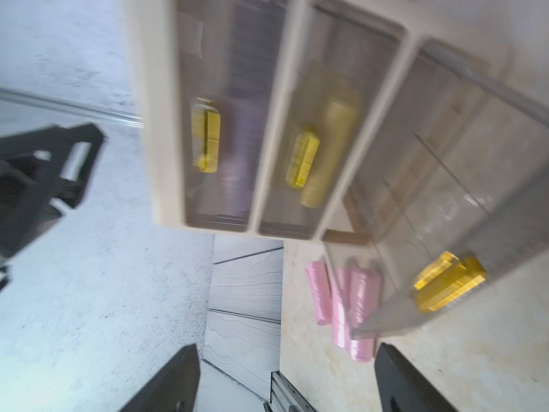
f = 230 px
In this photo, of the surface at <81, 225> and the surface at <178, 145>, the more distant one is the surface at <81, 225>.
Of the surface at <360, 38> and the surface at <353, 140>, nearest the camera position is the surface at <360, 38>.
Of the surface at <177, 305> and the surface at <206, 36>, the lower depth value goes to the surface at <206, 36>.
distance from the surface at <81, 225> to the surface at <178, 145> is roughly 0.691 metres
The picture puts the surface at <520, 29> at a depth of 0.146 metres.
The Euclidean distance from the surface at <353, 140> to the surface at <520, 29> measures 0.120 metres.
